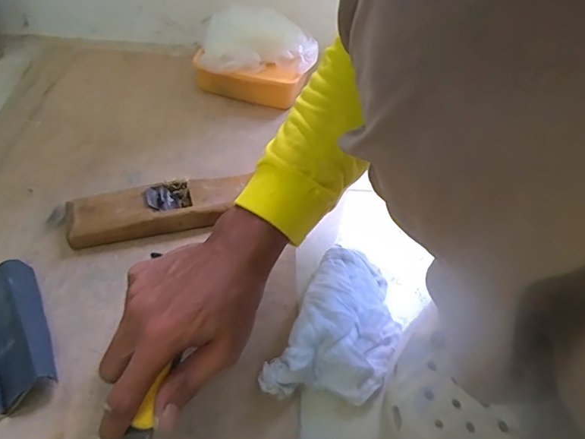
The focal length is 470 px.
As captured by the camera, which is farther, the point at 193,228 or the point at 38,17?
the point at 38,17

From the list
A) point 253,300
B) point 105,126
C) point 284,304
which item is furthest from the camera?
point 105,126

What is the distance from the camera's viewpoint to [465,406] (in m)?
0.383

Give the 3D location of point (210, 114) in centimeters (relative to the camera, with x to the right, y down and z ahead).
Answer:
(-11.4, -14.6, 65.3)

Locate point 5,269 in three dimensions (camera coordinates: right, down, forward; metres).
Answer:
(-0.268, 0.046, 0.437)

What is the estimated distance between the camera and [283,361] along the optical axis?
0.393 m

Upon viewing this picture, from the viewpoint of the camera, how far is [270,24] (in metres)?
0.671

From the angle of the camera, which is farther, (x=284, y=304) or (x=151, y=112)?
(x=151, y=112)

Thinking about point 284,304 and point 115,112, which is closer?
point 284,304

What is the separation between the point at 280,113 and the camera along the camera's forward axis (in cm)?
65.8

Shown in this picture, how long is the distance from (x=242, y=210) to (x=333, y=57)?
15.1 cm

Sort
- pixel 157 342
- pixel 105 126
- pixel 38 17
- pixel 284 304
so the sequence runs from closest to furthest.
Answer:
pixel 157 342, pixel 284 304, pixel 105 126, pixel 38 17

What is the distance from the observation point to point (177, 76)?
0.703 m

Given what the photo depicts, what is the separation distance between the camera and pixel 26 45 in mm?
725

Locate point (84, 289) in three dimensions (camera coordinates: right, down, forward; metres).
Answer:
(-0.200, 0.067, 0.451)

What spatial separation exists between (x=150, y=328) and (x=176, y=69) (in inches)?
19.87

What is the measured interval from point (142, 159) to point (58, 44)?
0.299 meters

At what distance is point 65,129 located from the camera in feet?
1.959

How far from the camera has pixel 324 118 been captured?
38.2cm

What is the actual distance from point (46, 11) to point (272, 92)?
1.351 feet

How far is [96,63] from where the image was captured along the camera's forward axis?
0.705m

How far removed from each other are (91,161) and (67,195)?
6.3cm

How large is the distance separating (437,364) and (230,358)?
18.5cm
